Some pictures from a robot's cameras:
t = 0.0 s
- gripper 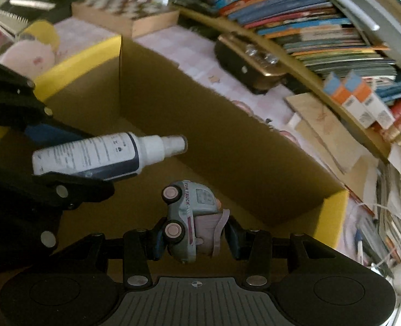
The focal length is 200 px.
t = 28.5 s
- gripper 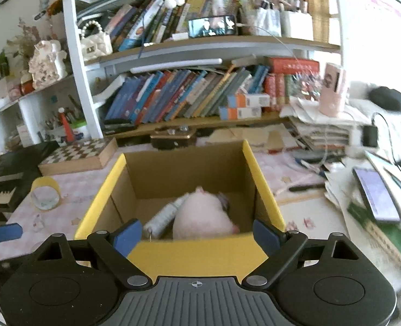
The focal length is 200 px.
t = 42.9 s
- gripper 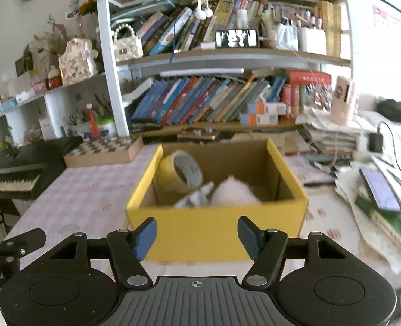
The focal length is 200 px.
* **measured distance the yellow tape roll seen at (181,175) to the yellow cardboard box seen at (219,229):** 17.7 centimetres
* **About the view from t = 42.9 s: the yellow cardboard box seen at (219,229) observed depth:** 25.5 centimetres
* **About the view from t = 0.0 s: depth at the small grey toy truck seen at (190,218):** 11.7 centimetres
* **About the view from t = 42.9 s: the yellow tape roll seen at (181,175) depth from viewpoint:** 40.8 centimetres
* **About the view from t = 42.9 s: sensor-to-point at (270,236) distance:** 9.1 centimetres
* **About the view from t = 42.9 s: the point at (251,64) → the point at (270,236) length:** 84.7 centimetres
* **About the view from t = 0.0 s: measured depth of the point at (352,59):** 32.2 centimetres
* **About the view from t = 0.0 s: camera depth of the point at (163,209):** 20.5 centimetres
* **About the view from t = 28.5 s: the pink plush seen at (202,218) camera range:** 25.8 centimetres
